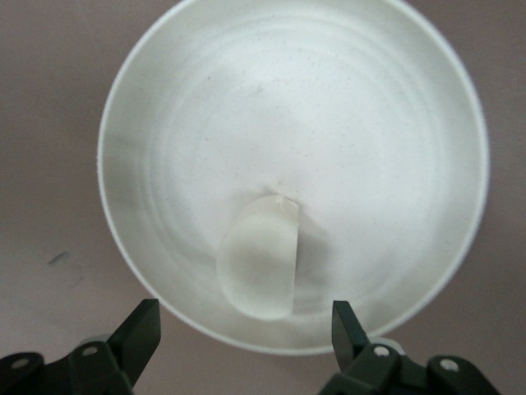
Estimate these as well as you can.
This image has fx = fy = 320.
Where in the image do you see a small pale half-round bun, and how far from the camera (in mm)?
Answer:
(259, 260), 161mm
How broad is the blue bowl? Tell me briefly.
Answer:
I can't find the blue bowl in this picture.
